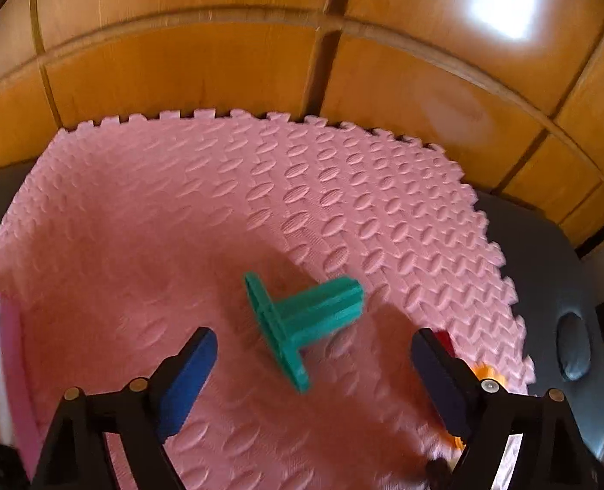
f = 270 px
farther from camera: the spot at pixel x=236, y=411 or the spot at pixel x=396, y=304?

the spot at pixel x=396, y=304

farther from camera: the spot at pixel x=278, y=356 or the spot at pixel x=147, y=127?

the spot at pixel x=147, y=127

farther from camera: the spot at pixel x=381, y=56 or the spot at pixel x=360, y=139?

the spot at pixel x=360, y=139

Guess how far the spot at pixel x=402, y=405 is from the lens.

approximately 148mm

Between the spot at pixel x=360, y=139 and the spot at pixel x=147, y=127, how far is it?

approximately 257mm

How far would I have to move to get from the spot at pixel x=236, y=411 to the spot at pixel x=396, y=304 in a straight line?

approximately 138mm

